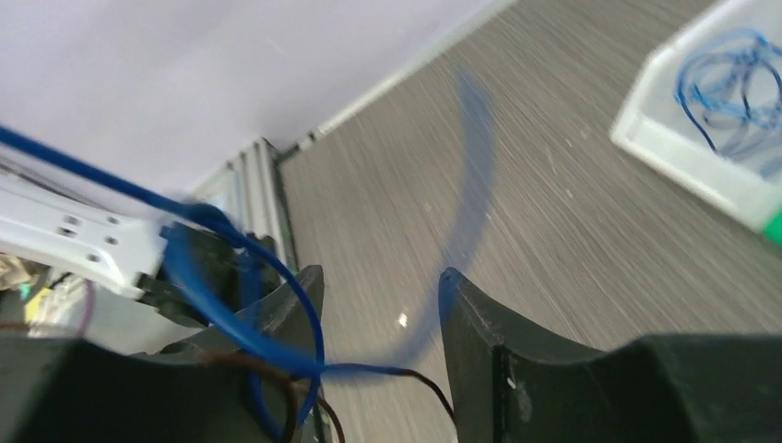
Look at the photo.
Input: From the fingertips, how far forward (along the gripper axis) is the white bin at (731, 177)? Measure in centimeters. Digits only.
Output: 10.5
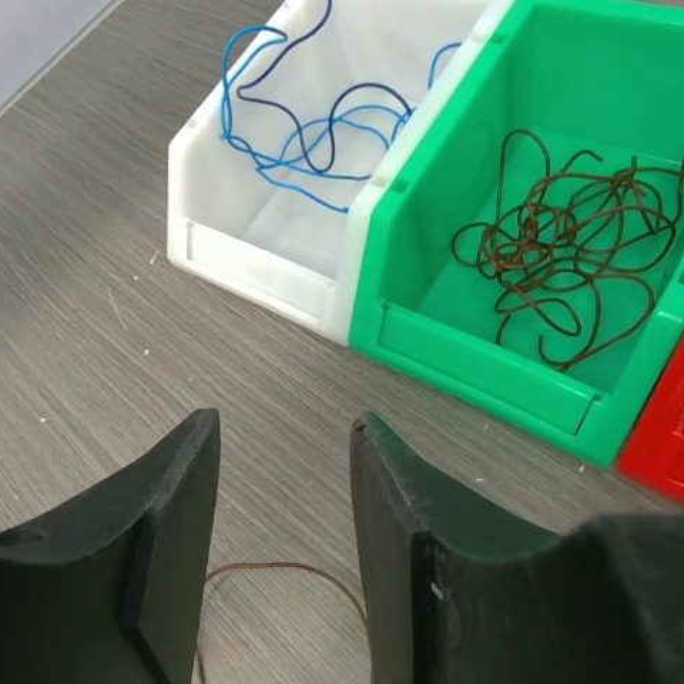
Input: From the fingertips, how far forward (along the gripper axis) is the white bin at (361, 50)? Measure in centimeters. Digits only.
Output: 28.5
